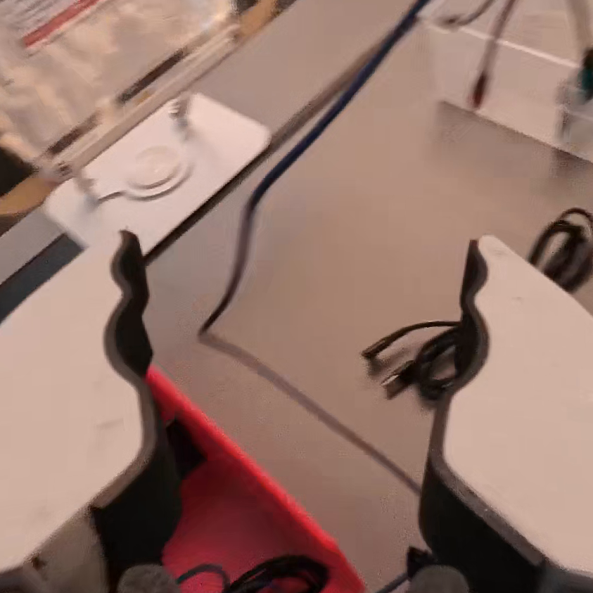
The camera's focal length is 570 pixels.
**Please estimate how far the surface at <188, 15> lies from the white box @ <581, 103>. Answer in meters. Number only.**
0.337

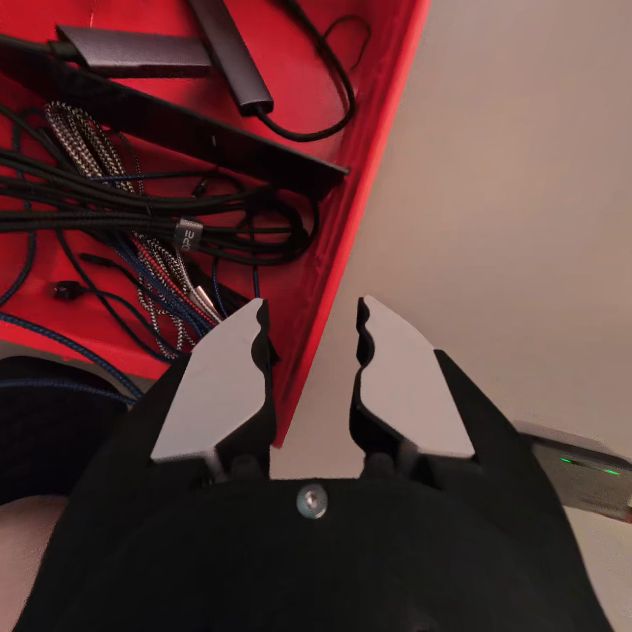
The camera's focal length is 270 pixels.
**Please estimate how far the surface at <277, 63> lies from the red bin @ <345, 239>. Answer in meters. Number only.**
0.163

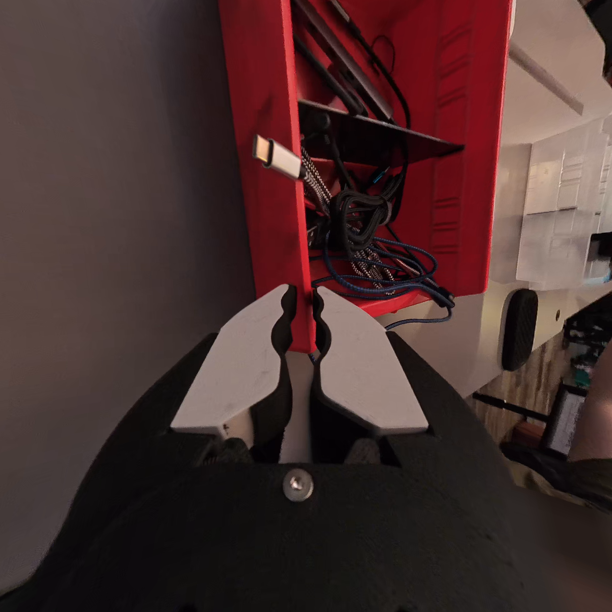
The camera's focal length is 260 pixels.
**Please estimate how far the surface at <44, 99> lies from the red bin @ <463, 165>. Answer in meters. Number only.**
0.312

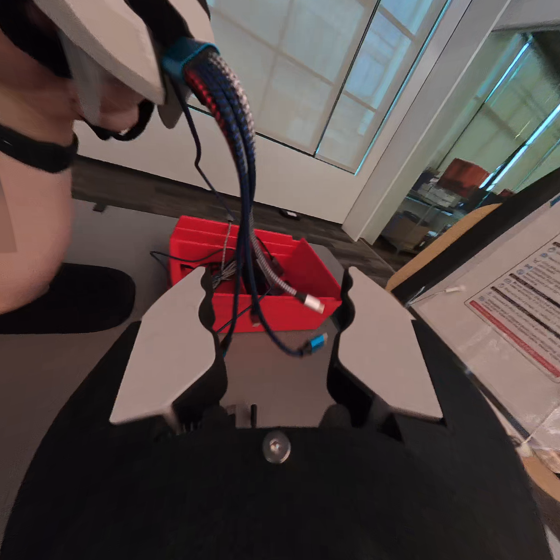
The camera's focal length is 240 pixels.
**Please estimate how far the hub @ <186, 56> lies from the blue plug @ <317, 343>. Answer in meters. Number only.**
0.282

